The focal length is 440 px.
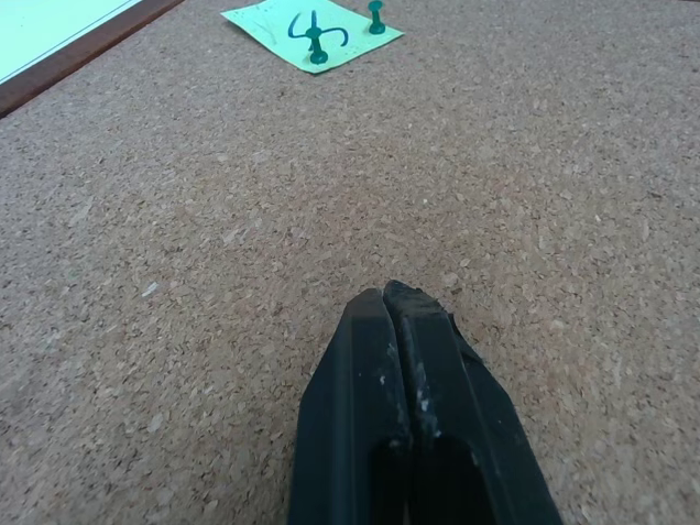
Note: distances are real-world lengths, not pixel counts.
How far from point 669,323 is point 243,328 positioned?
3.95 inches

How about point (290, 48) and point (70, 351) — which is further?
point (290, 48)

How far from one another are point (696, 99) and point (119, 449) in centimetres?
20.6

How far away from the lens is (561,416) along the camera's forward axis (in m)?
0.088

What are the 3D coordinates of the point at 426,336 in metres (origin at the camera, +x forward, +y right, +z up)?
(0.073, 0.013, -0.013)

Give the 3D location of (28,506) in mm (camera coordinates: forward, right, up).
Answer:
(83, -63, -48)

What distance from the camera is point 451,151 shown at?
0.140 meters

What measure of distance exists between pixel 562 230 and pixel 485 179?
0.089ft

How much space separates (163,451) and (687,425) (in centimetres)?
10.7

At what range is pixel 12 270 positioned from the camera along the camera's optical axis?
119 millimetres

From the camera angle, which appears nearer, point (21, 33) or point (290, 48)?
point (290, 48)

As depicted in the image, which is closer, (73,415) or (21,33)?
(73,415)

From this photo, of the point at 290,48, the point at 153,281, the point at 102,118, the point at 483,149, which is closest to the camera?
the point at 153,281

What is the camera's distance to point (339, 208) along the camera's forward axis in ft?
0.415

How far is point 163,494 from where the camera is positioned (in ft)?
0.273

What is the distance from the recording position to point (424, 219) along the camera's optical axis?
0.122m

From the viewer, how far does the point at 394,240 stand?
11.8 centimetres

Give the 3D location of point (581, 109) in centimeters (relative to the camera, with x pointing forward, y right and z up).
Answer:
(15.0, 8.2, 5.4)

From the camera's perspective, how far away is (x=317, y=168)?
0.451ft

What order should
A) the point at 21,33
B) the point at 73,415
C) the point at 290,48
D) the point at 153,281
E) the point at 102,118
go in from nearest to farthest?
the point at 73,415 → the point at 153,281 → the point at 102,118 → the point at 290,48 → the point at 21,33

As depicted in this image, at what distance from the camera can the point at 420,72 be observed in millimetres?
170

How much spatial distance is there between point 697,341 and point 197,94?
177mm

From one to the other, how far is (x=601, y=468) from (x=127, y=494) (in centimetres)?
9.2
